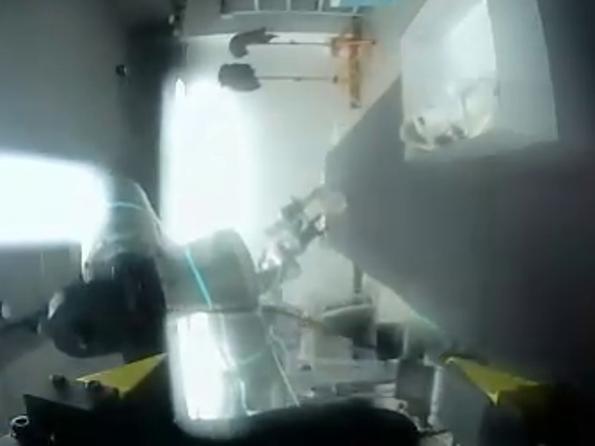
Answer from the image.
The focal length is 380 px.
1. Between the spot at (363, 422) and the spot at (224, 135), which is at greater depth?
spot at (224, 135)
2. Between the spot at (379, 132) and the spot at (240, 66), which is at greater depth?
spot at (240, 66)
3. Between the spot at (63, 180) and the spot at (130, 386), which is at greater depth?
spot at (63, 180)
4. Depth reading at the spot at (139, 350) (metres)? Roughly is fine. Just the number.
0.3
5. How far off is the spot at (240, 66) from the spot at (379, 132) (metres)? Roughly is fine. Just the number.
3.6
